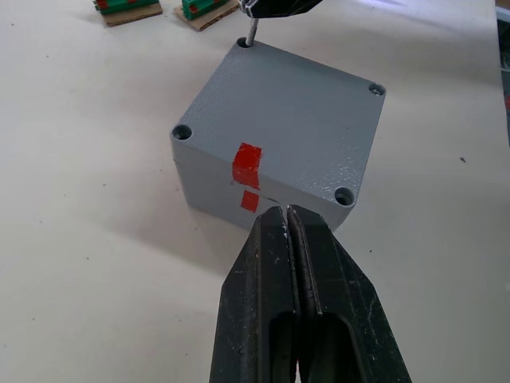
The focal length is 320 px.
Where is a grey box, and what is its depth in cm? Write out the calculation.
Location: (311, 113)
Edge pixels: (185, 111), (362, 173)
Apparent span = sqrt((362 - 185)**2 + (173 - 111)**2) = 188 px
Actual span ~ 7.6 cm
Distance = focal length * actual span / apparent span = 320 * 7.6 / 188 = 12.9 cm
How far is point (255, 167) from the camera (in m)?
0.120
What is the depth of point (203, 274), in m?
0.153
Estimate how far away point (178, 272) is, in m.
0.153
